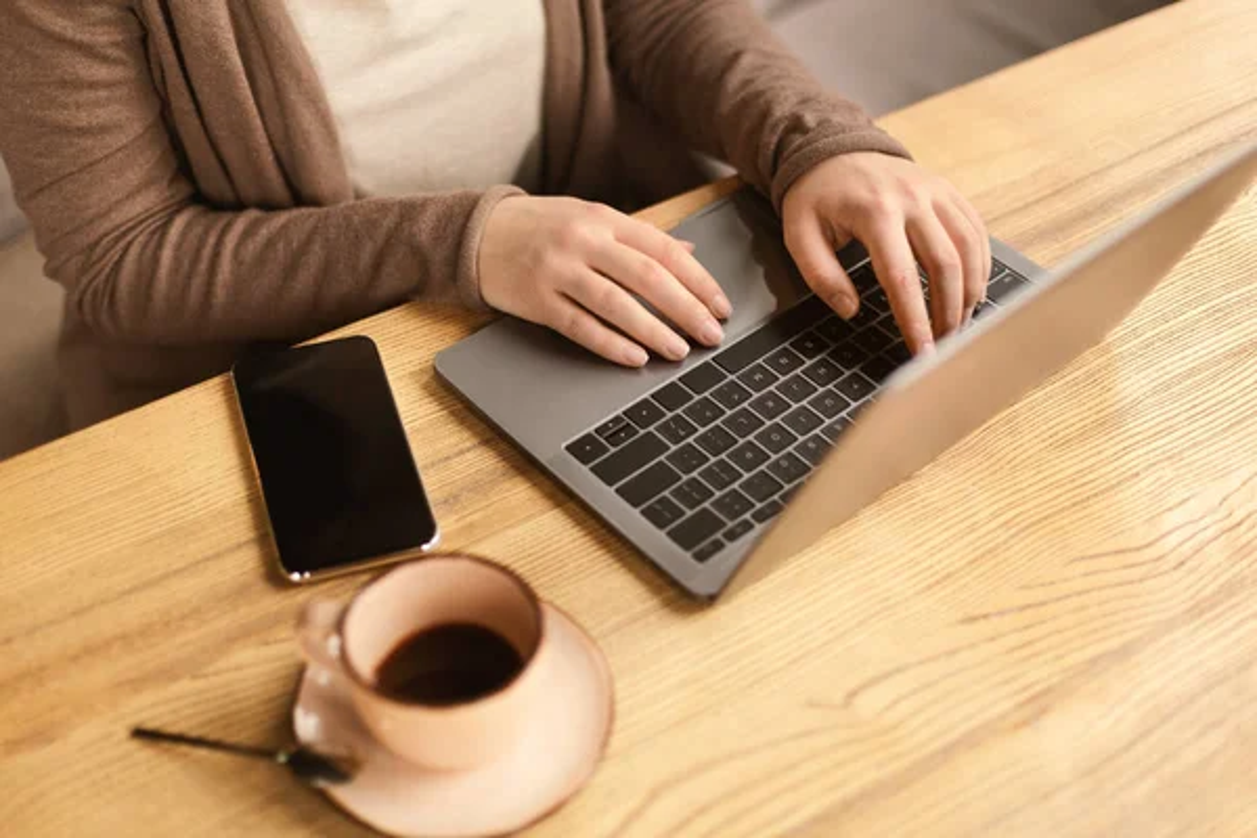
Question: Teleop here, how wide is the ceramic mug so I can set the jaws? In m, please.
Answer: 0.092

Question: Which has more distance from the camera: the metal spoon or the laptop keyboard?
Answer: laptop keyboard

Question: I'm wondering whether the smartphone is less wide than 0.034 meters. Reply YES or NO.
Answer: NO

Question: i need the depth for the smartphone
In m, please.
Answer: 0.903

